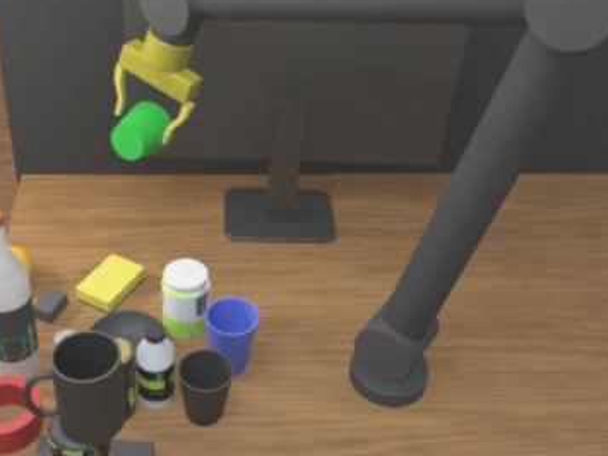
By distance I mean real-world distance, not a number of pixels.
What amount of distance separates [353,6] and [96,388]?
21.78 inches

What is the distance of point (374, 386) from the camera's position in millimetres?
1302

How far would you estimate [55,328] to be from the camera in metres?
1.375

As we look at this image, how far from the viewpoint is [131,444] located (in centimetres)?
118.1

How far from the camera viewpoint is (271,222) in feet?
5.399

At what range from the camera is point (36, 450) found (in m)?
1.156

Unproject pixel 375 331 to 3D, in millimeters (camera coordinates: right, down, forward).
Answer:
(106, 154, 1248)

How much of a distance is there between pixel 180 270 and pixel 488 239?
26.10 inches

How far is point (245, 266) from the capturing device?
154.8 centimetres

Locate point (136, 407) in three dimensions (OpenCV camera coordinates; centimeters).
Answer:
(-25.7, 27.5, 125.5)

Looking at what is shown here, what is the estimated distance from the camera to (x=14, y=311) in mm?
1194

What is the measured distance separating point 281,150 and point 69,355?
2.248 ft

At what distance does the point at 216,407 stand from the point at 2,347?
0.340 m

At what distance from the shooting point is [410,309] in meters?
1.210
